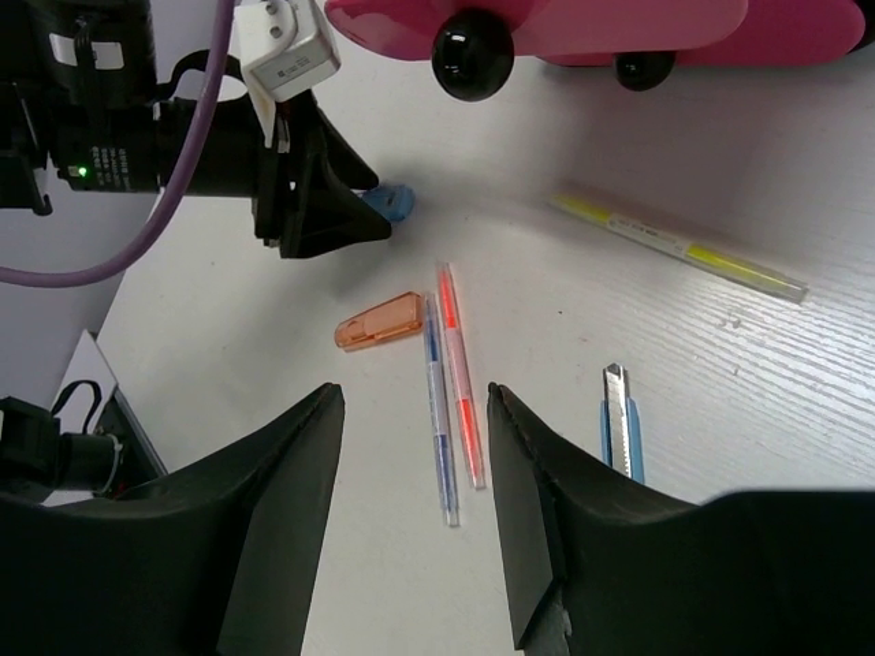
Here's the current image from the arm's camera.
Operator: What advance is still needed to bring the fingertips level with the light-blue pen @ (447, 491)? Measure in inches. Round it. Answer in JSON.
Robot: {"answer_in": 2}
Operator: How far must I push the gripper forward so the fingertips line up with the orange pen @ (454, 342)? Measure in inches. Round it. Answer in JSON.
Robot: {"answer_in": 5}
